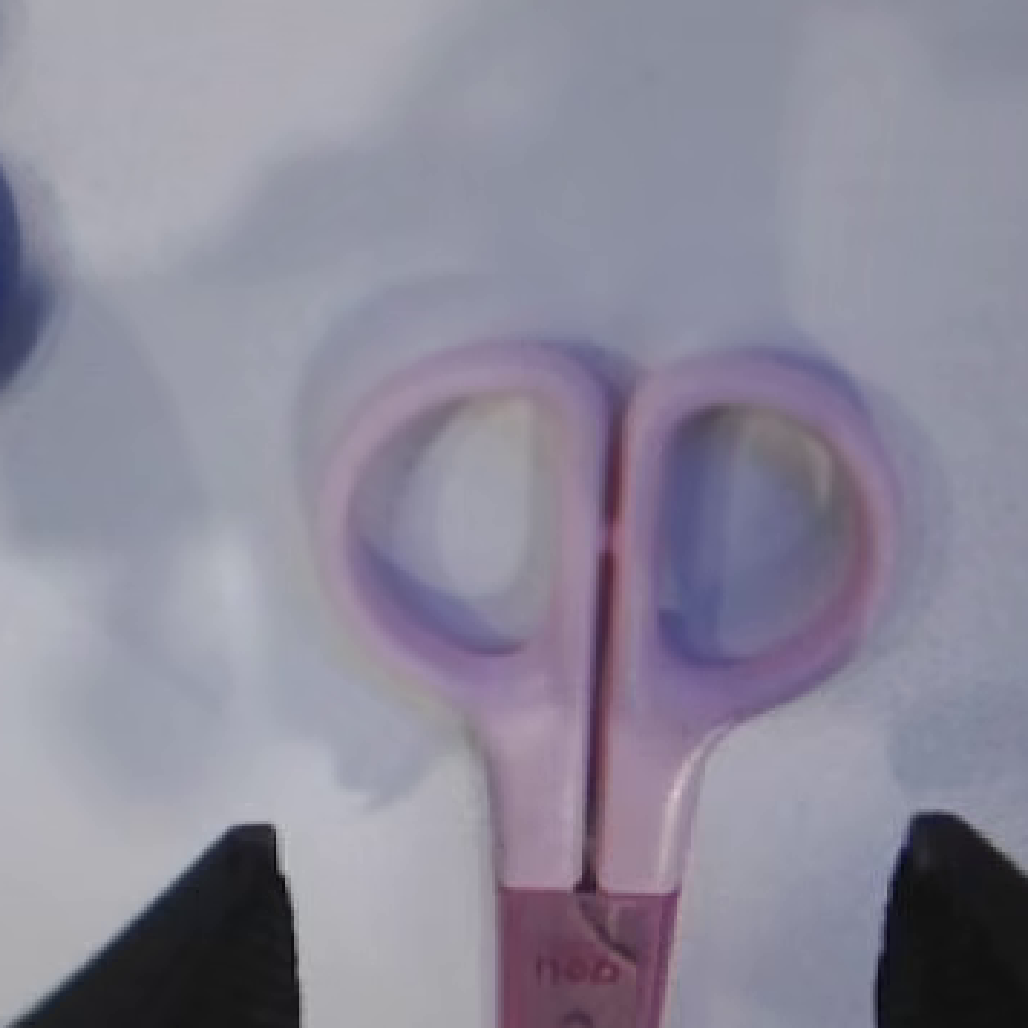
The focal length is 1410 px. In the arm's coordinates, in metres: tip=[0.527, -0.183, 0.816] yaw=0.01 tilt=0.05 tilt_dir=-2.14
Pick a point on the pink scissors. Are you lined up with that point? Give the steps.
Pink scissors: pixel (597, 701)
Where the gripper would land: (585, 741)
Error right in the picture ≈ 0.001 m
Error up in the picture ≈ 0.004 m
Picture right, in the arm's axes = (cos(yaw), sin(yaw)) = (cos(0.01), sin(0.01)) = (1.000, 0.010)
Picture up, in the arm's axes = (-sin(yaw), cos(yaw)) = (-0.010, 1.000)
Move = error right × picture right + error up × picture up = 0.001 × (1.000, 0.010) + 0.004 × (-0.010, 1.000) = (0.001, 0.004) m
Goal = tip + move = (0.527, -0.183) + (0.001, 0.004) = (0.528, -0.179) m
Distance to move = √(0.001² + 0.004²) = 0.004 m
Lined up (within 0.02 m)? 0.004 < 0.02, so yes
